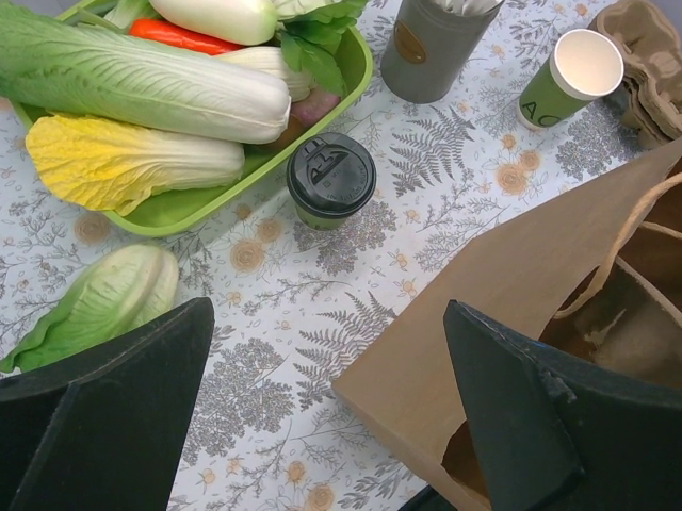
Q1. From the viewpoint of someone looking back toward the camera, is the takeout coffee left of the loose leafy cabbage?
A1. Yes.

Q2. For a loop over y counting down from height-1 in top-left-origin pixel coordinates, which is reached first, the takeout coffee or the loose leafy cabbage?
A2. The loose leafy cabbage.

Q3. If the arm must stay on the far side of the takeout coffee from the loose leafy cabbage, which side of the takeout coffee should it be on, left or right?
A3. Right.

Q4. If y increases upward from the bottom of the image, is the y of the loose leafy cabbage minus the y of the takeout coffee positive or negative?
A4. Negative.

